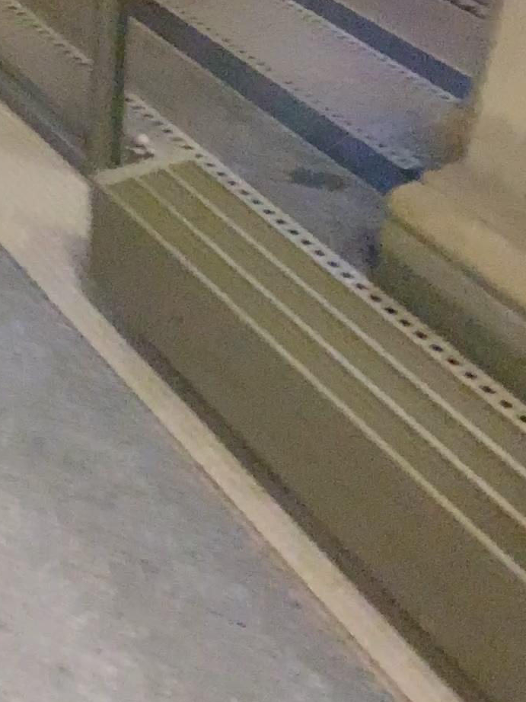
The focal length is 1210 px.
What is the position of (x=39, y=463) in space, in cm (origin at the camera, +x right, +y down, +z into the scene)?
(-34, 17, 187)

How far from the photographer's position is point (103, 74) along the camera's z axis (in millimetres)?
2307

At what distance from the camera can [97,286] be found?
2173 millimetres

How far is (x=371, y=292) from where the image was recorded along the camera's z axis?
2.33 meters

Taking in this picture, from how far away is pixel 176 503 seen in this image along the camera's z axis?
6.02ft

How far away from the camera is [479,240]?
2.17 m

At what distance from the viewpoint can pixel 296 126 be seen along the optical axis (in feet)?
9.26

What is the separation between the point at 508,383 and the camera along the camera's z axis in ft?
7.27

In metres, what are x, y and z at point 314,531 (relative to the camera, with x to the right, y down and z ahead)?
(0.07, 0.26, 1.83)

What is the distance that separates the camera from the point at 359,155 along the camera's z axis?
2.76m

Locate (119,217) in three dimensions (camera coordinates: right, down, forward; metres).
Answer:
(-0.24, -0.22, 2.03)

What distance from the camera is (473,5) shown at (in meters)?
3.54
